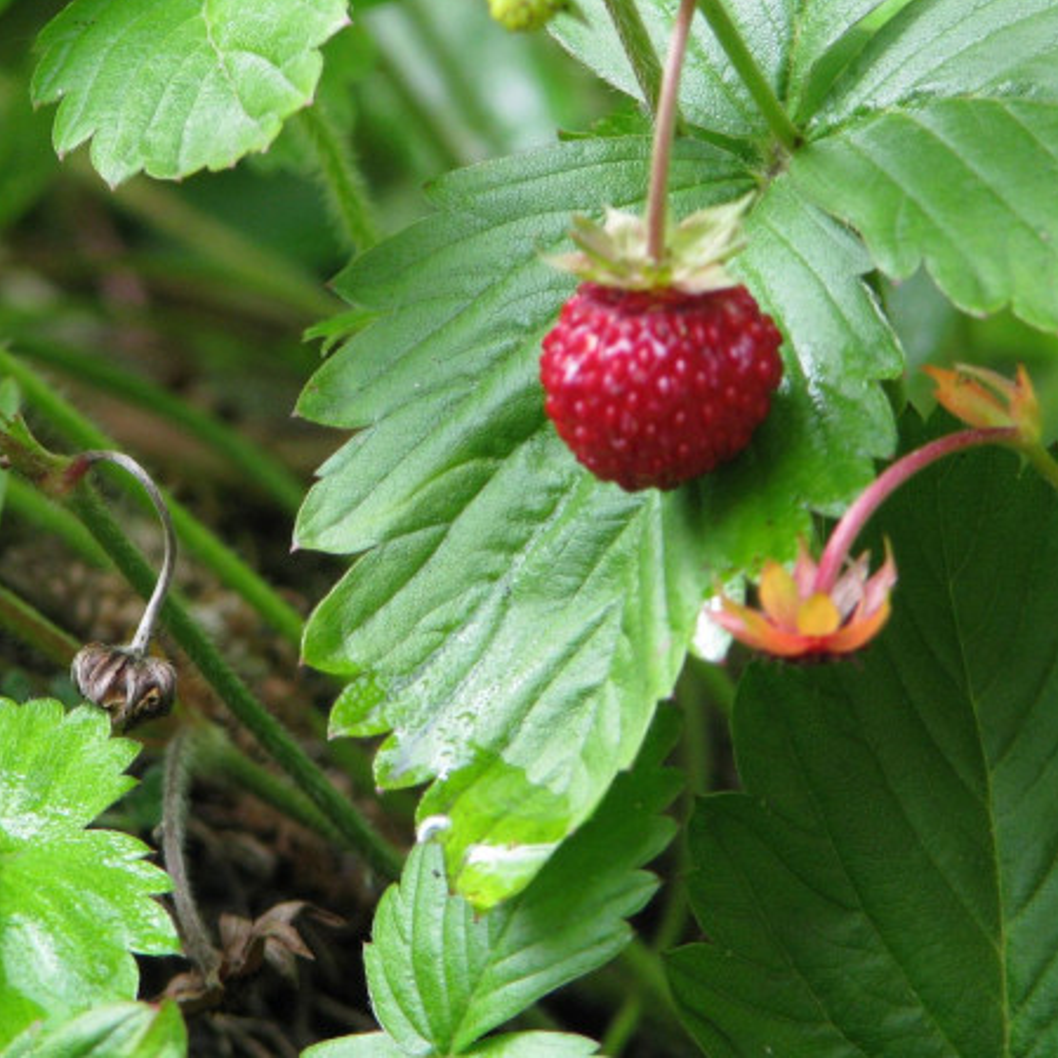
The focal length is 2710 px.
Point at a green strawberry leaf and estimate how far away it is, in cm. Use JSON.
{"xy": [517, 529], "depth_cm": 15.7}
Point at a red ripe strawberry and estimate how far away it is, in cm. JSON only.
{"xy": [658, 356], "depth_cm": 14.3}
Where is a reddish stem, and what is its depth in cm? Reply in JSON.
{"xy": [668, 118], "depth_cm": 14.3}
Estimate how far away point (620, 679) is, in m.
0.150
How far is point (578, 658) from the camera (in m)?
0.152
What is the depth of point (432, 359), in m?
0.160
